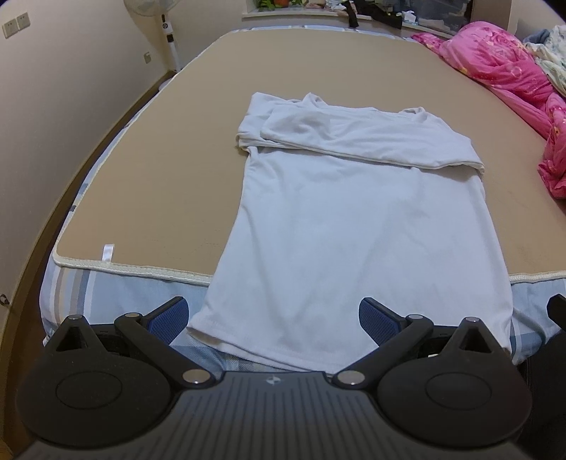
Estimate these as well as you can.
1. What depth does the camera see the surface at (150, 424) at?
4.4 cm
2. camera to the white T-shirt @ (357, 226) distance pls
35.5 cm
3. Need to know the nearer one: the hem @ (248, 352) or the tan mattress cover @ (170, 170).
The hem
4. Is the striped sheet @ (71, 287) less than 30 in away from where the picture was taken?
Yes
